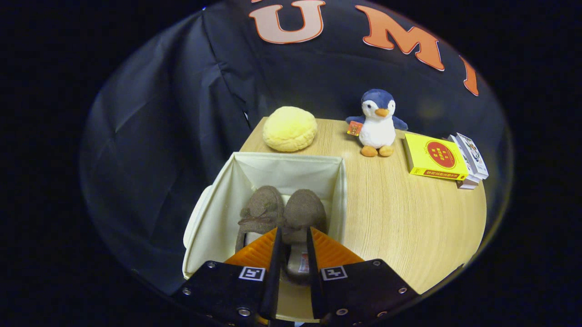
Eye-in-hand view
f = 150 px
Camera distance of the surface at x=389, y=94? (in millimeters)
293 mm.
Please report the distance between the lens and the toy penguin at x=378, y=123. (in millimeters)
352 mm.
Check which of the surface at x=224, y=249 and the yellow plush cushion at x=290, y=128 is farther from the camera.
The yellow plush cushion at x=290, y=128.
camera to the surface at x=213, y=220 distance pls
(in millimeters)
205 mm.
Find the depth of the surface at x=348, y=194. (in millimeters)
352 mm.
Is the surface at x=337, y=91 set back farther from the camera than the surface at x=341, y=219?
Yes.
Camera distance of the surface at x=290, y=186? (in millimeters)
296 mm.
